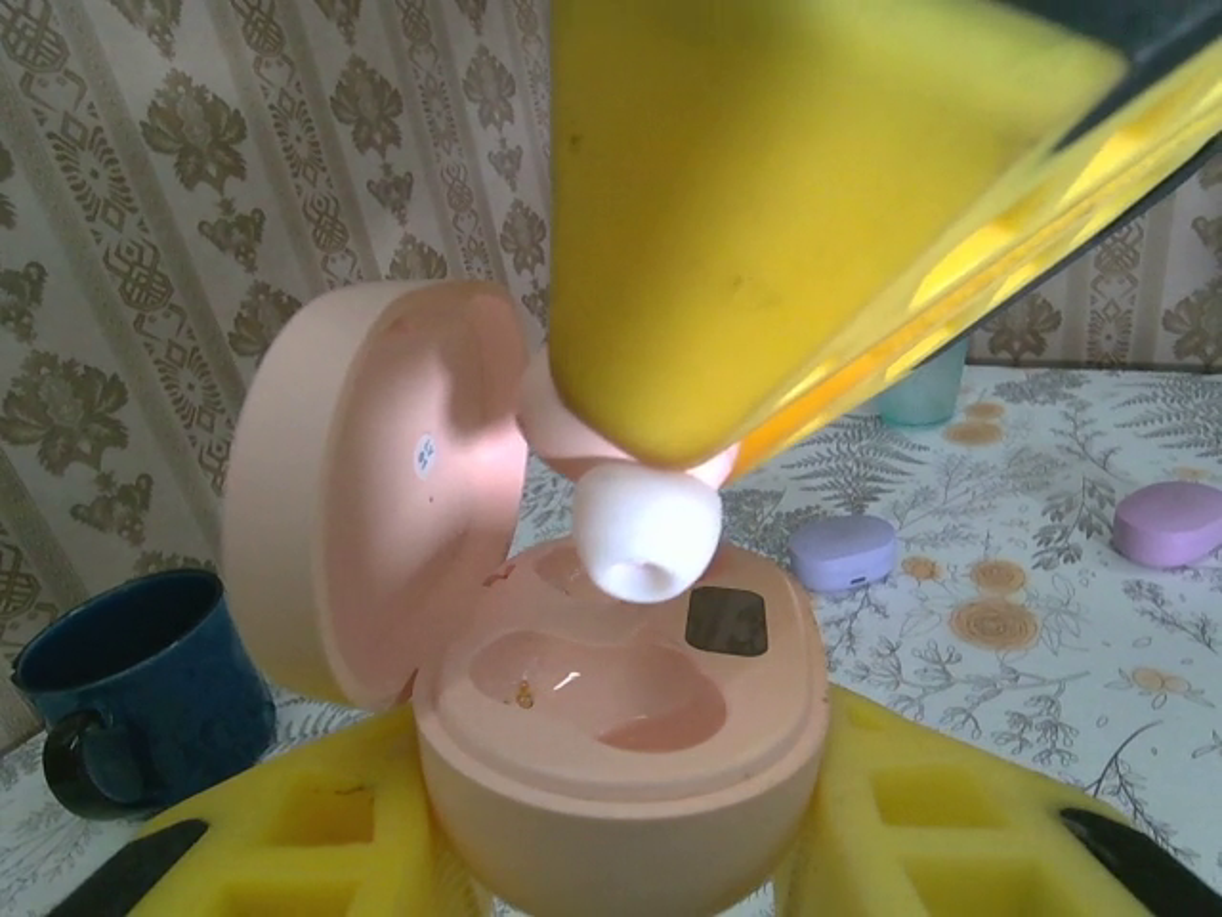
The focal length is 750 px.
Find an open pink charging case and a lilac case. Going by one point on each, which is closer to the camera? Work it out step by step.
Open pink charging case: at (621, 746), depth ≈ 6.2 cm
Lilac case: at (842, 551), depth ≈ 40.2 cm
Depths: 6.2 < 40.2
Answer: open pink charging case
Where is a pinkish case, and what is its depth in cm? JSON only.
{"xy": [1169, 520], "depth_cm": 37.2}
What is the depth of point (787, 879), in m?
0.071
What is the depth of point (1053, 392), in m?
0.577
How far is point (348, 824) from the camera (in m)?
0.065
